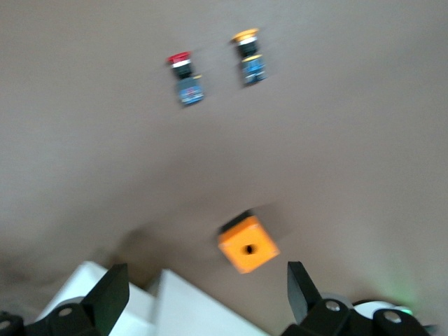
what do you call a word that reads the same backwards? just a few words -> a palindrome
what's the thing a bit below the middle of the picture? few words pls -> orange block with a dark round spot
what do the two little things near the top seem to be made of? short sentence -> They seem to be made of plastic.
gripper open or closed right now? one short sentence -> The gripper is open.
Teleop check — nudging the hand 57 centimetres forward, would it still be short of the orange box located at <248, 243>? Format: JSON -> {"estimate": false}
